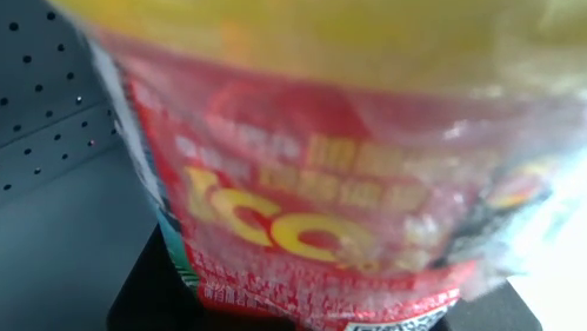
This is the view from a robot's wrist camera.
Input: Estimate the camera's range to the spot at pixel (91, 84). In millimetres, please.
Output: About 324mm
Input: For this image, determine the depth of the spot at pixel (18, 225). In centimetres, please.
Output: About 32.1cm
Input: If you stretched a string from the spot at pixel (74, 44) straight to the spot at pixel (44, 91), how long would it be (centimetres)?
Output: About 4.5cm
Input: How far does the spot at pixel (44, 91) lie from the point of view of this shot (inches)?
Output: About 11.6in
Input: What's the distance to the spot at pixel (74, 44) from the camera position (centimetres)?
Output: About 29.7cm
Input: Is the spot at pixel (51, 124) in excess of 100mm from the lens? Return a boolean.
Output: True
